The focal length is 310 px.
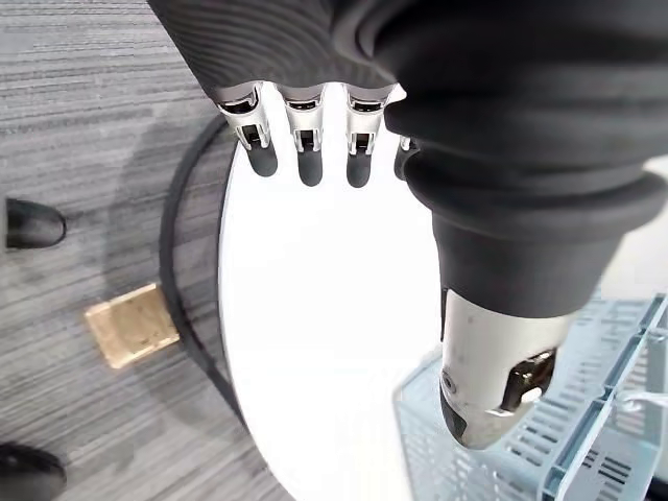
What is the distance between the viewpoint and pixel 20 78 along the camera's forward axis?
42.6cm

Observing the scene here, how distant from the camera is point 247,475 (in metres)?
0.65

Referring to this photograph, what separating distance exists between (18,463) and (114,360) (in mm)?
176

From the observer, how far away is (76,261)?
475mm

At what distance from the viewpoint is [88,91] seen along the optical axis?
469 mm

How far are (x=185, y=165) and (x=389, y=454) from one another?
0.53m

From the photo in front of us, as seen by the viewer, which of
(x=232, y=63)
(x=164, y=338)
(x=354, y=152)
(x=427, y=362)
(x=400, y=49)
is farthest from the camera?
(x=164, y=338)

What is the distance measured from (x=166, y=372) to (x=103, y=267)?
202 mm

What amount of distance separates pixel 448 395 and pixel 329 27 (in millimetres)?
99

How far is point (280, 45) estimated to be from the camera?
76mm

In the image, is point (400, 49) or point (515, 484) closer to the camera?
point (400, 49)

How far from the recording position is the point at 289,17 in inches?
2.64

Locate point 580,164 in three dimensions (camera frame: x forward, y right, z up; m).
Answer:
(0.054, 0.040, 0.016)

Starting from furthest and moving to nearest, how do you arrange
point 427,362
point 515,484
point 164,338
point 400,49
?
point 164,338 → point 427,362 → point 515,484 → point 400,49

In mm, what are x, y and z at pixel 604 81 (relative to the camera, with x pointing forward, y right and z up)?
(46, 38, 26)

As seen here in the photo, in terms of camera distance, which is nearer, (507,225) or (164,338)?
(507,225)

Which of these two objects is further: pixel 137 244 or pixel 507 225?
pixel 137 244

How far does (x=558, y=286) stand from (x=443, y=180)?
34 mm

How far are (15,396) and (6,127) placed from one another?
37.6 centimetres

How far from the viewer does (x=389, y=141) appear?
29.6 cm

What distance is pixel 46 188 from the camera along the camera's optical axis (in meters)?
0.45

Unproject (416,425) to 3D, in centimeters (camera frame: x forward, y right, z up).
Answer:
(34.2, 7.9, -18.0)

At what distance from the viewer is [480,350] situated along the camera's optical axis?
8.1 centimetres
